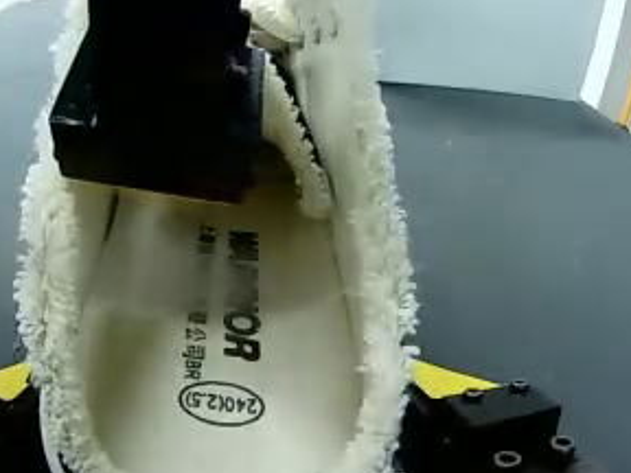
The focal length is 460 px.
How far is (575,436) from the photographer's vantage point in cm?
12.4

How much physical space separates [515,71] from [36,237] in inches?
16.71

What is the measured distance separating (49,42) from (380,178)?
0.39 meters

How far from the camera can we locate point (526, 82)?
1.316 ft

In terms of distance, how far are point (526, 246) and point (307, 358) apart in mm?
142

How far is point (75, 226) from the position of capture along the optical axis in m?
0.08

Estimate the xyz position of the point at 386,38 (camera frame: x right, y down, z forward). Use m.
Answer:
(0.059, -0.149, 0.330)

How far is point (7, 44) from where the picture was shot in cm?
33.5

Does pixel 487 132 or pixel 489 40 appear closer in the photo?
pixel 487 132

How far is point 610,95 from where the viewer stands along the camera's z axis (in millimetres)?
1754

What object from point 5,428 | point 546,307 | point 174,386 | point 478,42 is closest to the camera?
point 5,428

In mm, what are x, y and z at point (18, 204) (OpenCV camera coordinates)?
(-122, -12, 164)

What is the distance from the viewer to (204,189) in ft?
0.29

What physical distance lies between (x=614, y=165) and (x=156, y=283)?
35.5 centimetres

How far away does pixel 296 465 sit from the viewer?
0.08 m

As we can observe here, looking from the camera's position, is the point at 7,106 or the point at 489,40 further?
the point at 489,40

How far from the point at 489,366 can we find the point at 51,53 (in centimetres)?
37.9

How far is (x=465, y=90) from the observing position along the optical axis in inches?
14.83

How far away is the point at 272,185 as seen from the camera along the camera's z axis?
0.15m

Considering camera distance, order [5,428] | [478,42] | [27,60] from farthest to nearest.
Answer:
[478,42] → [27,60] → [5,428]

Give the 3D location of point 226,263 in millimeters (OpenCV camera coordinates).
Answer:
(-24, 8, 126)

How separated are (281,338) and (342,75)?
0.219ft

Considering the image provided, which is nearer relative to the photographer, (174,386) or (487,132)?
(174,386)
